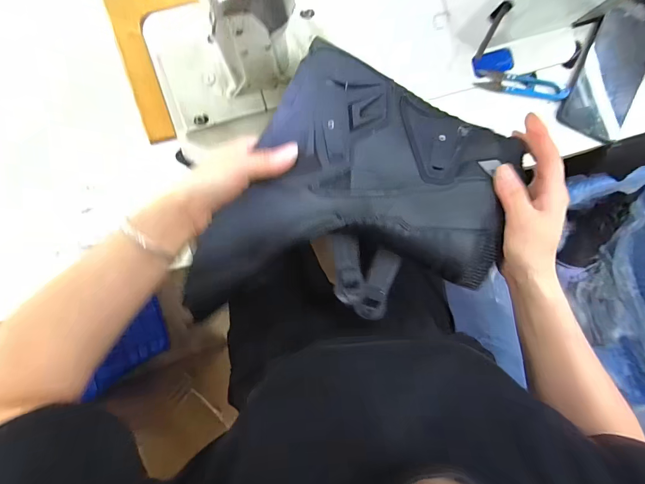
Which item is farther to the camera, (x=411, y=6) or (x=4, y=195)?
(x=4, y=195)

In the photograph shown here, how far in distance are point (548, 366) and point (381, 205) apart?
0.795 feet

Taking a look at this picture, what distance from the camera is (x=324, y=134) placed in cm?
31.0

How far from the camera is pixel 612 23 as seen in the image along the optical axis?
42.5cm

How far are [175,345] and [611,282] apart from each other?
1.35m

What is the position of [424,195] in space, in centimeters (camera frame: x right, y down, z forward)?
(10.1, -4.5, 31.9)

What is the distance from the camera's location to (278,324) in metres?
0.50

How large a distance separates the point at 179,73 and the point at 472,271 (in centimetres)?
40.0

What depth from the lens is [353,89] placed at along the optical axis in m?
0.31

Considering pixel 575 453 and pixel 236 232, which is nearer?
pixel 575 453

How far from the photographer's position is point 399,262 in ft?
1.25

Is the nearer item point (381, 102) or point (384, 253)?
point (381, 102)

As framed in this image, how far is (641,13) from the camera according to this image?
41.8cm

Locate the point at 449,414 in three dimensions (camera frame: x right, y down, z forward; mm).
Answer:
(97, 131, 247)

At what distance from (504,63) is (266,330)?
48.8 centimetres

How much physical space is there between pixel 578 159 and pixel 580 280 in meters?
0.53

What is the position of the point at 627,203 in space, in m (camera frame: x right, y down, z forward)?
(0.689, -0.086, 0.734)

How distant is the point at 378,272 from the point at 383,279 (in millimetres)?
10

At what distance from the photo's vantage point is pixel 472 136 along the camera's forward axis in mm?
325

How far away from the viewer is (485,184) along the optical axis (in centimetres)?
31.1

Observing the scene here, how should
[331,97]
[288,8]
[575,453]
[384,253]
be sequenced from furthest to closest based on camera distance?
1. [384,253]
2. [331,97]
3. [288,8]
4. [575,453]

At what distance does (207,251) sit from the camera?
0.31 metres

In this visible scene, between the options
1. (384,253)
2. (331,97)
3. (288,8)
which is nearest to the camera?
(288,8)
